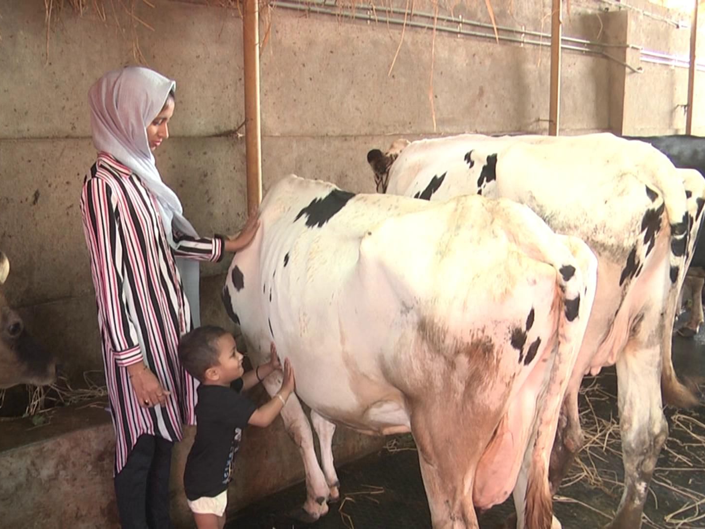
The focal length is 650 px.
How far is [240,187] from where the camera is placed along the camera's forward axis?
422cm

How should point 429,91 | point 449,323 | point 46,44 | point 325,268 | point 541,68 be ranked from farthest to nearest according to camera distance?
point 541,68 > point 429,91 > point 46,44 > point 325,268 > point 449,323

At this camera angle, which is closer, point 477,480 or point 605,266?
point 477,480

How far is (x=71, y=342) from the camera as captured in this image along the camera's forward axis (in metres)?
3.50

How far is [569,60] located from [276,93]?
13.0 ft

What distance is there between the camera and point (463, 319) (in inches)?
75.1

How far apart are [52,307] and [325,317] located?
6.19ft

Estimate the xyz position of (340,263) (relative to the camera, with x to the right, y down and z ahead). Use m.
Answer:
(-0.04, 0.00, 2.29)

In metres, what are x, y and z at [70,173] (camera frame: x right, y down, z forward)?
(-1.50, -0.48, 3.40)

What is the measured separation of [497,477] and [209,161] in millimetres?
2666

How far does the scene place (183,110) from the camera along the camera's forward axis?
152 inches

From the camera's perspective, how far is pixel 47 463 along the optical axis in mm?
2720

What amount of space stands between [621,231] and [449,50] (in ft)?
11.2

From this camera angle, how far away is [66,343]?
3485 millimetres

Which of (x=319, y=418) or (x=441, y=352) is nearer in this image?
(x=441, y=352)

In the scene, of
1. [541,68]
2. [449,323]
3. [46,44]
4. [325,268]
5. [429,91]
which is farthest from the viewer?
[541,68]

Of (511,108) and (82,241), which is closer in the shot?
(82,241)

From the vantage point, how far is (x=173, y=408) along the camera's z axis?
2.52 metres

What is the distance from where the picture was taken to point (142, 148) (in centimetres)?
245

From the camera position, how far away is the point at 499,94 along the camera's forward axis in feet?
20.1

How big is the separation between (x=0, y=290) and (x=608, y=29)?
690 centimetres

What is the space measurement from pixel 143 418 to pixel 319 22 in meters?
3.14

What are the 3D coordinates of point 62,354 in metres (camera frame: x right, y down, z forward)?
(-1.58, 0.49, 3.48)
